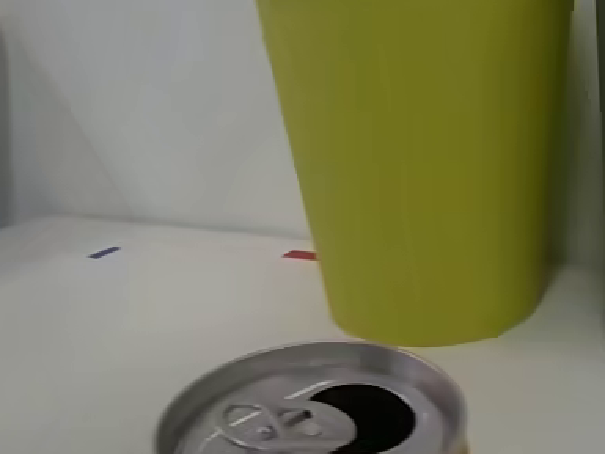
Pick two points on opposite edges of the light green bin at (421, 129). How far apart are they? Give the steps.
Real size ≈ 16.0 cm
Opposite edges: (296, 164), (556, 128)
Size in the image = √((556 - 296)² + (164 - 128)²) = 262 px
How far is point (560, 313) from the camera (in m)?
0.429
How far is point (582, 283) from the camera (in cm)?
46.9
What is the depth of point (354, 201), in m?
0.373
